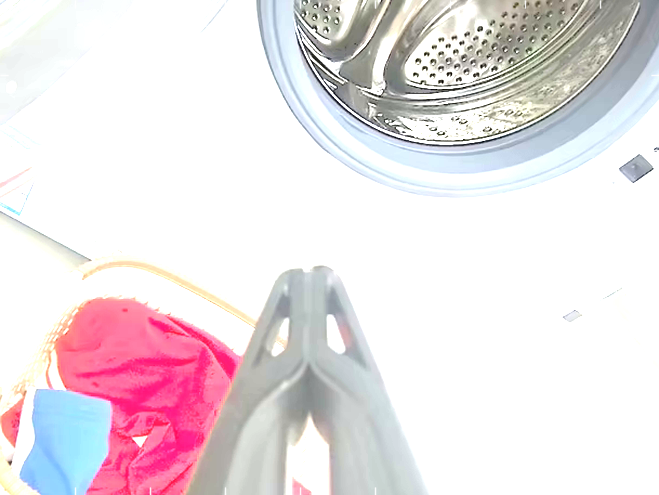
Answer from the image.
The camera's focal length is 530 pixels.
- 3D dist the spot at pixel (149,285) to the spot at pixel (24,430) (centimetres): 16.2
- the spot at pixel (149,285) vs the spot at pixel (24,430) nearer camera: spot at pixel (24,430)
